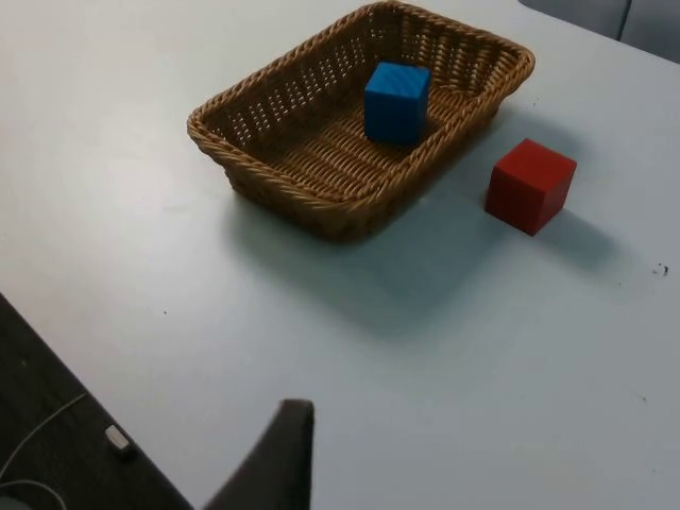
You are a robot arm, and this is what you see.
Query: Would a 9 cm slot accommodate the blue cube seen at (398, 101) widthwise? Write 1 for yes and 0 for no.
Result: 1
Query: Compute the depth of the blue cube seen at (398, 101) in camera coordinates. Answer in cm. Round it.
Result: 58 cm.
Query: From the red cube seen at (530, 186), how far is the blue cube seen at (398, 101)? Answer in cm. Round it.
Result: I get 14 cm.
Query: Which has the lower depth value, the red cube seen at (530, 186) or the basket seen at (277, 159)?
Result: The nearer one is the red cube.
